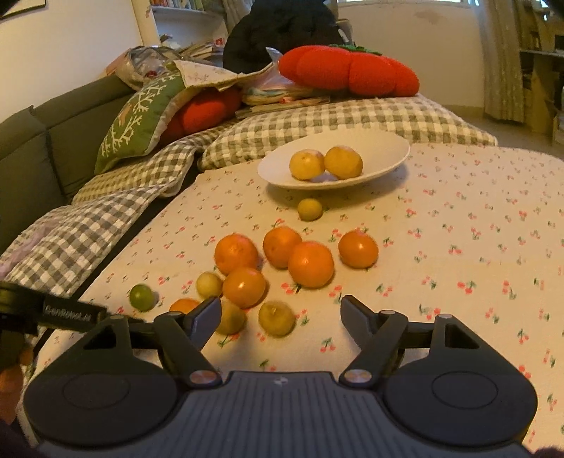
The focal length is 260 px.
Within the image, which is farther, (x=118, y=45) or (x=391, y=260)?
(x=118, y=45)

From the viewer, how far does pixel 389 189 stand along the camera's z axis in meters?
0.306

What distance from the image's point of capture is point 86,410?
3.5 cm

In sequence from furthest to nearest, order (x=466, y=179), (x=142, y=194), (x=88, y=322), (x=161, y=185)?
(x=161, y=185), (x=142, y=194), (x=466, y=179), (x=88, y=322)

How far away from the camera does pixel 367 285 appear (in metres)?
0.200

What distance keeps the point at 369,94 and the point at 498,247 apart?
1.508ft

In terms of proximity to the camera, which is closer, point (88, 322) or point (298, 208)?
point (88, 322)

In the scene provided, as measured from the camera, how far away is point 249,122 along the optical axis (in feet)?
1.779

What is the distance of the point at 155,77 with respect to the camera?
79.4 centimetres

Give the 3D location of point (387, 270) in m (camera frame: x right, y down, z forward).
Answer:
(0.090, 0.026, 0.206)

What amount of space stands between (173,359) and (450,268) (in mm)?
217

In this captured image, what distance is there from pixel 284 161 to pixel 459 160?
28.6 centimetres

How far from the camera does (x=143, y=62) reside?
2.743 feet

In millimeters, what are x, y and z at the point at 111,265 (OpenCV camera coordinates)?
(-254, 40, 337)

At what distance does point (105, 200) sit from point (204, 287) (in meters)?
0.344

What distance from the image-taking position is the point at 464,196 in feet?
0.868

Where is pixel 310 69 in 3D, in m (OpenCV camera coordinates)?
(0.068, -0.383, 0.498)

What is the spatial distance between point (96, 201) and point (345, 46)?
0.673m

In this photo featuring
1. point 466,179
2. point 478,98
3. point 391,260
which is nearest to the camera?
point 391,260

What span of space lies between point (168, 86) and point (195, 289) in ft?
1.917

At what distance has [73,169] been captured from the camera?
2.214 ft

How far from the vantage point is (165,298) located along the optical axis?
251 millimetres

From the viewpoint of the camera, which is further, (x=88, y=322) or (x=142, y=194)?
(x=142, y=194)
